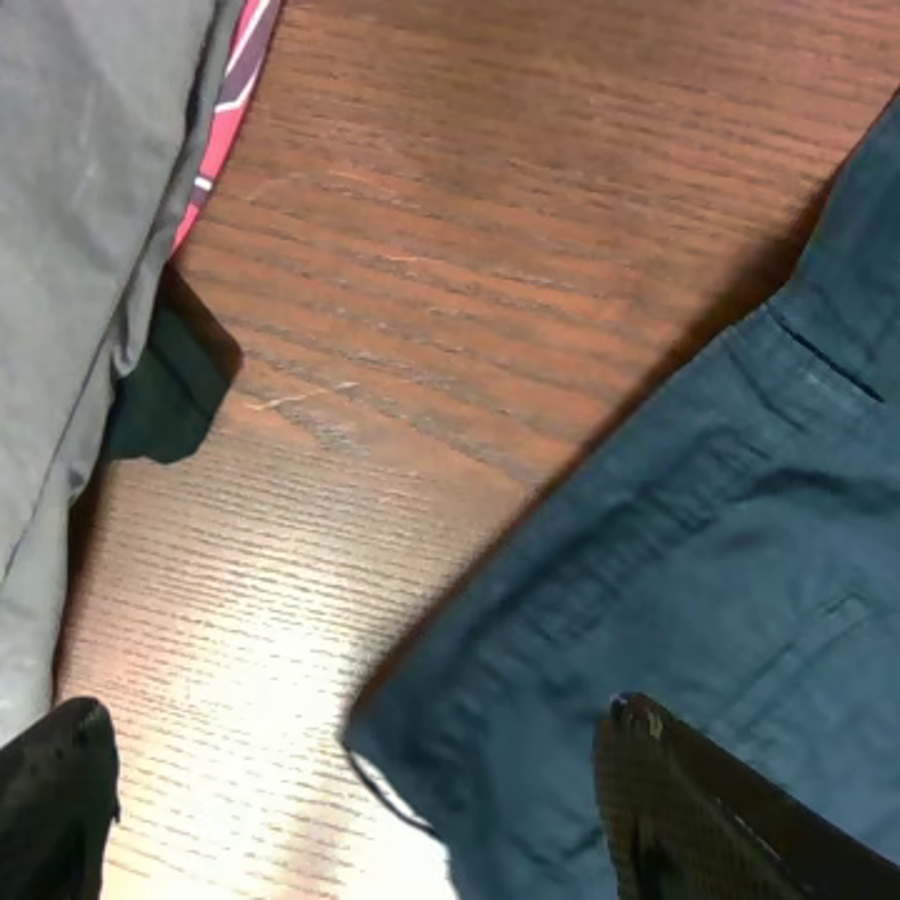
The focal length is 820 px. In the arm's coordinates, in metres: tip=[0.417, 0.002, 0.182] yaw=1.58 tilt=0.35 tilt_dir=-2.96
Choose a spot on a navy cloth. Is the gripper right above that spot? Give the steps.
Navy cloth: at (836, 558)
Spot straight below the gripper: (389, 488)
Gap right in the image ~ 0.154 m
Gap up in the image ~ -0.021 m
Image right, in the arm's axes = (cos(yaw), sin(yaw)) = (cos(1.58), sin(1.58)) = (-0.009, 1.000)
Image up, in the arm's axes = (-sin(yaw), cos(yaw)) = (-1.000, -0.009)
Move = gap right * image right + gap up * image up = 0.154 * (-0.009, 1.000) + (-0.021) * (-1.000, -0.009) = (0.020, 0.154) m
Goal = tip + move = (0.417, 0.002) + (0.020, 0.154) = (0.437, 0.156) m
Length of the move = sqrt(0.020**2 + 0.154**2) = 0.155 m
Lined up (within 0.02 m)? 0.155 >= 0.02, so no
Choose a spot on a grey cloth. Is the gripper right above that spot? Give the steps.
Grey cloth: at (81, 148)
Spot straight below the gripper: (389, 488)
Gap right in the image ~ -0.093 m
Gap up in the image ~ 0.107 m
Image right, in the arm's axes = (cos(yaw), sin(yaw)) = (cos(1.58), sin(1.58)) = (-0.009, 1.000)
Image up, in the arm's axes = (-sin(yaw), cos(yaw)) = (-1.000, -0.009)
Move = gap right * image right + gap up * image up = -0.093 * (-0.009, 1.000) + 0.107 * (-1.000, -0.009) = (-0.106, -0.094) m
Goal = tip + move = (0.417, 0.002) + (-0.106, -0.094) = (0.311, -0.092) m
Length of the move = sqrt((-0.106)**2 + (-0.094)**2) = 0.142 m
Lined up (within 0.02 m)? 0.142 >= 0.02, so no
